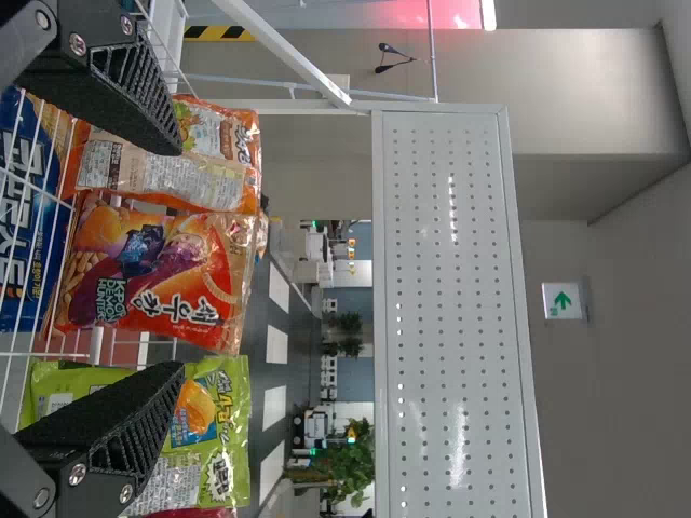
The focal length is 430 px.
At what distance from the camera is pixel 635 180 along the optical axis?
1941mm

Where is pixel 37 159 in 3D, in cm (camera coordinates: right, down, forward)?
(-34.6, -10.8, 46.6)

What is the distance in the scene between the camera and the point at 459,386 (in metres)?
0.501

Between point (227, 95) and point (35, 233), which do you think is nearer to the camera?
point (35, 233)

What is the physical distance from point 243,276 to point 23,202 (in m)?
0.248

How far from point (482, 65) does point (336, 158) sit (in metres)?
0.775

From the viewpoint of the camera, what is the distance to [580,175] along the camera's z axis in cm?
190.1

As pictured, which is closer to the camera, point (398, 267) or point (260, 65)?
point (398, 267)

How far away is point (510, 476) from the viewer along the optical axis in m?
0.475

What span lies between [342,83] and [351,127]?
0.692 ft

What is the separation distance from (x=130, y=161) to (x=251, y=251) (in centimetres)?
16.6

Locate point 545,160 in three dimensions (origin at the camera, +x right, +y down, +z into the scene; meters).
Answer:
(0.821, -0.407, 1.781)

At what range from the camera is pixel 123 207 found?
0.484 m

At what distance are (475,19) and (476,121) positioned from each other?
1827mm

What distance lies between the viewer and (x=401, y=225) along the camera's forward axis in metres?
0.558

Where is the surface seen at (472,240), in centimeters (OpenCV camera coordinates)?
(16.0, -2.2, 55.8)

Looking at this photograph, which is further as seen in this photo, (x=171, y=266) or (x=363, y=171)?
(x=363, y=171)

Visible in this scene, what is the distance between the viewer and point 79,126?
1.575 feet

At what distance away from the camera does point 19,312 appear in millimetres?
454

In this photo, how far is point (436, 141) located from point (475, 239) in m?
0.148

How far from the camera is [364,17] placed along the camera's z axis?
2008 mm
